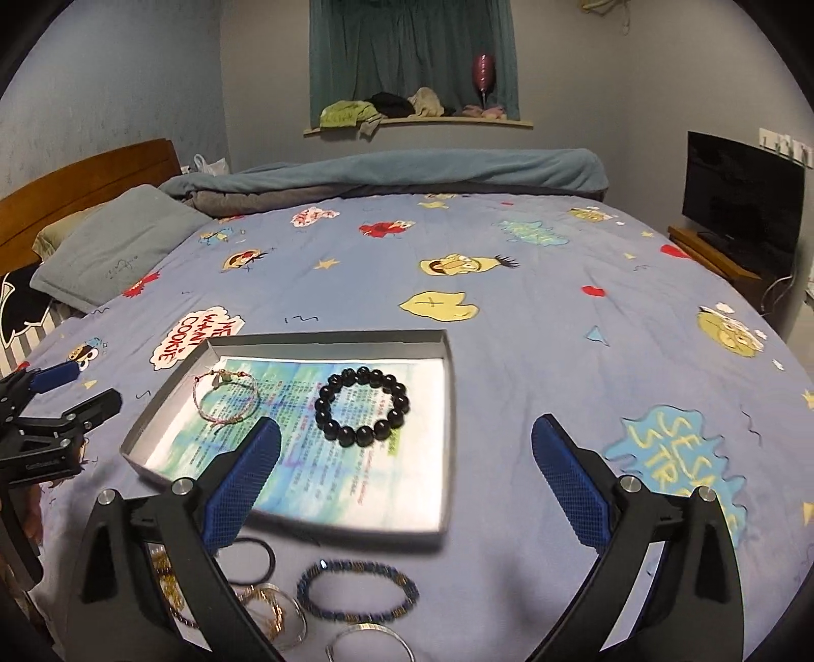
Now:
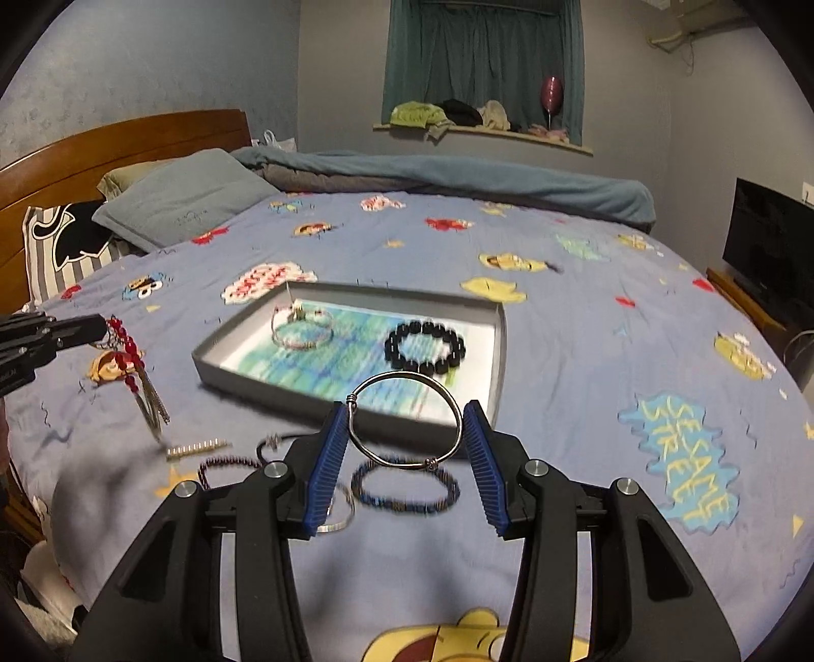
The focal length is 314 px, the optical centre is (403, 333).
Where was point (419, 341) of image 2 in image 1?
[355, 396]
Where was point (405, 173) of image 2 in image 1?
[337, 178]
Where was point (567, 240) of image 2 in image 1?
[517, 225]
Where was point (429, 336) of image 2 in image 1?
[366, 387]
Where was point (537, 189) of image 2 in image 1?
[478, 173]
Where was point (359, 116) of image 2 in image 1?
[288, 124]
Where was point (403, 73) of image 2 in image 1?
[328, 73]
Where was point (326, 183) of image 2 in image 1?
[257, 202]
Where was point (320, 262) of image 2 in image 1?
[248, 301]
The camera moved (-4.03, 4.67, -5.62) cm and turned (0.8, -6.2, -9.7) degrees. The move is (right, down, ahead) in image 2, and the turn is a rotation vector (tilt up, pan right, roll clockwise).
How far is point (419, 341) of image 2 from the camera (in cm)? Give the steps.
Same point in image 1: (355, 396)
Lens distortion: small
Without the rotation = (355, 396) rotated by (-0.8, 6.2, 9.7) degrees = (379, 394)
Shift in y = 394 - 341 = 53 px
Pixels from centre = 394 - 333 = 61 px
Depth = (focal length * move down - pixels from centre * move ahead) / shift = (314 * 4.67 - 61 * (-5.62)) / 53 = (1466.38 - (-342.82)) / 53 = 1809.2 / 53 = 34.1 cm
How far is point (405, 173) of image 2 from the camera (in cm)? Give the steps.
Same point in image 1: (337, 178)
Lens distortion: too large to triangulate
Depth: about 108.1 cm
